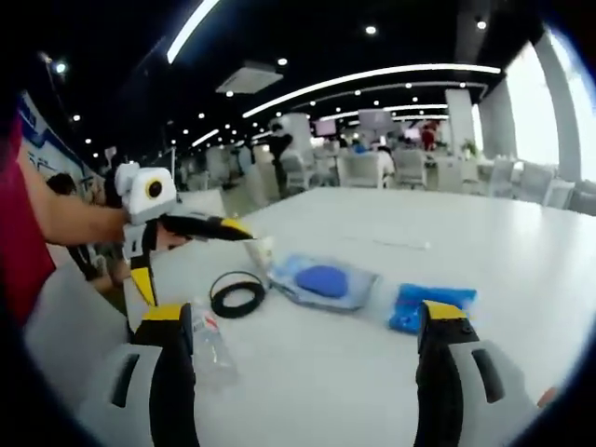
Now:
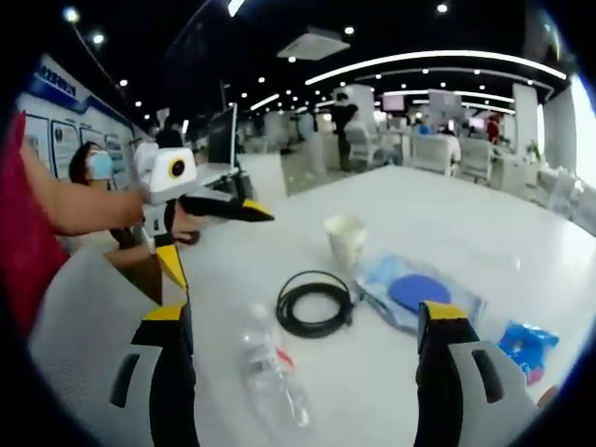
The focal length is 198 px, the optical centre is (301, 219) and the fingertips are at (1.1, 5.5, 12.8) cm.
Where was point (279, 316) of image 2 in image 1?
[213, 307]
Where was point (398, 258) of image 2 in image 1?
[304, 255]
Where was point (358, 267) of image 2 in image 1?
[270, 266]
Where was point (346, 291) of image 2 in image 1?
[260, 284]
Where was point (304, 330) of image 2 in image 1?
[229, 313]
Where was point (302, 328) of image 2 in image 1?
[227, 311]
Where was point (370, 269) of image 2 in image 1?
[279, 266]
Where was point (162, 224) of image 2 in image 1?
[139, 246]
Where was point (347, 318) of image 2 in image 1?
[260, 301]
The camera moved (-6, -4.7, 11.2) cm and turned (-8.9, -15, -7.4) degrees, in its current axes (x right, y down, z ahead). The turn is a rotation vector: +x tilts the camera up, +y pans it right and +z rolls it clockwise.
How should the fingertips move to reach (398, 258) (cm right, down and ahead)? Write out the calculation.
Same point in image 1: (304, 255)
Lens distortion: too large to triangulate
Depth by eye ~ 31.9 cm
Right of the camera ~ 17.2 cm
Down from the camera ~ 6.9 cm
Offset = (right, down, depth) - fingertips = (17.2, 6.9, 31.9) - (1.1, 5.5, 12.8) = (16.1, 1.4, 19.1) cm
Between the fingers? no
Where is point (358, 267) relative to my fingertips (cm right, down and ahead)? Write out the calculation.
Same point in image 1: (270, 266)
Lens distortion: too large to triangulate
Depth by eye ~ 34.5 cm
Right of the camera ~ 10.5 cm
Down from the camera ~ 8.8 cm
Offset = (right, down, depth) - fingertips = (10.5, 8.8, 34.5) - (1.1, 5.5, 12.8) = (9.4, 3.3, 21.7) cm
Between the fingers? no
